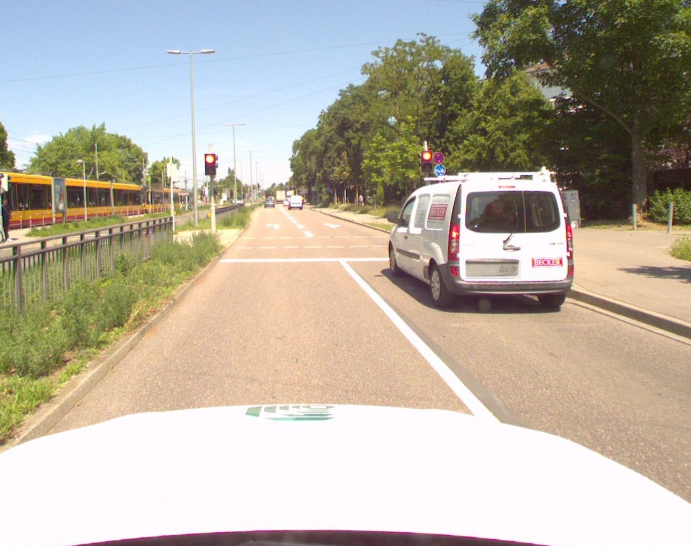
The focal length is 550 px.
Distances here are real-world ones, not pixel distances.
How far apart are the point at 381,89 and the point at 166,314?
46.5 m

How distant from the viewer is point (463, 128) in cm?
4524

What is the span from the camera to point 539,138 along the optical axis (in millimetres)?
24430

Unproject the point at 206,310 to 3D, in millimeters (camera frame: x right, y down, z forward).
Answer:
(-1954, 505, 7464)

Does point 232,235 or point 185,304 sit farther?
point 232,235

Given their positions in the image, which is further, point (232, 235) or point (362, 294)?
point (232, 235)

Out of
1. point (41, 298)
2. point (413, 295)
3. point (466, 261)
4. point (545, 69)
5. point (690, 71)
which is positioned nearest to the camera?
point (41, 298)

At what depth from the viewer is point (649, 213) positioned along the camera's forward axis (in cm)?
2150

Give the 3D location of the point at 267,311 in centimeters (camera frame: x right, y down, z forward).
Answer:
(-109, 50, 736)

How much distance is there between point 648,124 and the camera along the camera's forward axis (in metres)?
20.2

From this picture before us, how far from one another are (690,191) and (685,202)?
430 millimetres

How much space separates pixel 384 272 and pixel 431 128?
40.7 metres

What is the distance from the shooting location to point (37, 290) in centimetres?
699

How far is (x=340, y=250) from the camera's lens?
51.2 feet

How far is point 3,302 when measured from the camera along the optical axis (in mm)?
5884

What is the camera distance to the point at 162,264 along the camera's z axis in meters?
10.5

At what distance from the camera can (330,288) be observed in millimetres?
9281

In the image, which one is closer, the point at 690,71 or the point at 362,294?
the point at 362,294

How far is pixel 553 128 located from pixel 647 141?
374cm

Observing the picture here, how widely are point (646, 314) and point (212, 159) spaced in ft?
46.5

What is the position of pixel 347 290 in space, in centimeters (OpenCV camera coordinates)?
(-3, 26, 905)

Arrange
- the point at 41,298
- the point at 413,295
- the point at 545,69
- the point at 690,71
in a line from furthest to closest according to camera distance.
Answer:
1. the point at 545,69
2. the point at 690,71
3. the point at 413,295
4. the point at 41,298

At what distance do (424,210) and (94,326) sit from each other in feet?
17.2
